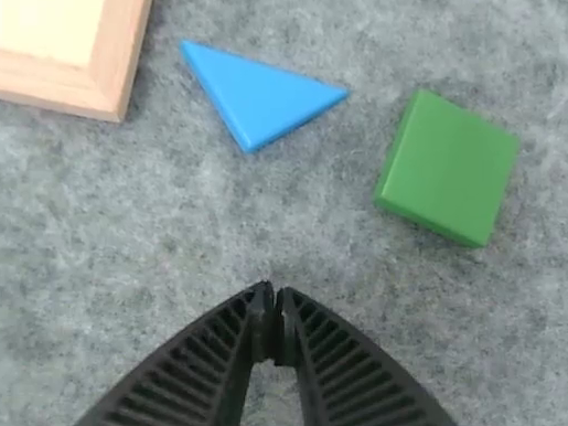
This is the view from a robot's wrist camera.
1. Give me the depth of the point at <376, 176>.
14.7cm
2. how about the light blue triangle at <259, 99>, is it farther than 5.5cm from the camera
yes
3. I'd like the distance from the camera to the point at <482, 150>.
14.3cm
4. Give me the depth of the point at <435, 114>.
14.2cm
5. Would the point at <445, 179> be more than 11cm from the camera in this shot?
yes
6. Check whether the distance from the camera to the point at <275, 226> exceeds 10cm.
yes
